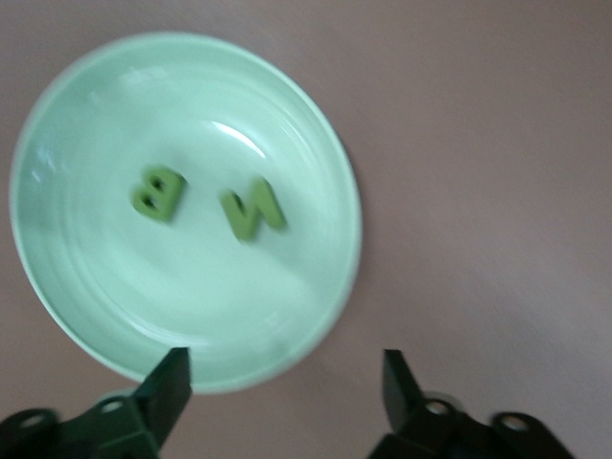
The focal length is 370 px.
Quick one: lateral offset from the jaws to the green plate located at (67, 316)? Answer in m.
About 0.138 m to the left, I think.
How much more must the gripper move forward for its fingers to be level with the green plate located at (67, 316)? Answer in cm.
6.1 cm forward.
